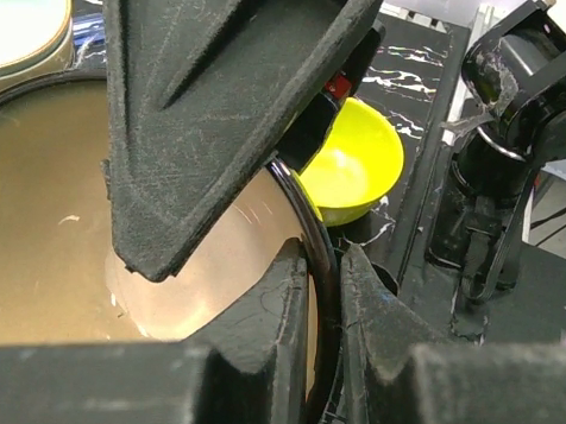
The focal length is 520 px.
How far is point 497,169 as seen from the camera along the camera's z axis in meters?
0.368

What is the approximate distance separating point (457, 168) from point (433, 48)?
0.194 m

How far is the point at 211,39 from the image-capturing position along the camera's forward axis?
10.6cm

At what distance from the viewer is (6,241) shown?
0.535 ft

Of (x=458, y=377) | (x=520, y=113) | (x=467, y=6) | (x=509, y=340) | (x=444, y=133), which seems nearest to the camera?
(x=458, y=377)

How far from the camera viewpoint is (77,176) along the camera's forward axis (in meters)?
0.161

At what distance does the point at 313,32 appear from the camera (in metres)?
0.111

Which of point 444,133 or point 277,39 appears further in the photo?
point 444,133

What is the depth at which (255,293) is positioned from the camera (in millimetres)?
103

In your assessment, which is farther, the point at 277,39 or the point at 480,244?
the point at 480,244

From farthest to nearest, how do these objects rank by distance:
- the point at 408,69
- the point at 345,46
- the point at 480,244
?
the point at 408,69 > the point at 480,244 > the point at 345,46

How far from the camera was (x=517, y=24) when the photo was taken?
316mm

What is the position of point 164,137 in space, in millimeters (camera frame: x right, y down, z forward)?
(-24, -16, 108)

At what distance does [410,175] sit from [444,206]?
0.142 ft

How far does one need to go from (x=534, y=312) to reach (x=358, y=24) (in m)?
0.319

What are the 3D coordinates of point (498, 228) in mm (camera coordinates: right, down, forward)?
(166, 13, 381)

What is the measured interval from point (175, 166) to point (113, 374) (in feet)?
0.253

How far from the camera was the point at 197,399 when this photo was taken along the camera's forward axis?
3.4cm

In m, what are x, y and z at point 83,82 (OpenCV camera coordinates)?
(-0.050, -0.033, 0.134)

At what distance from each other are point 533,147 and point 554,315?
0.401 ft

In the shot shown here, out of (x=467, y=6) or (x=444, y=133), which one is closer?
(x=444, y=133)

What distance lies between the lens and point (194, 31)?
111mm
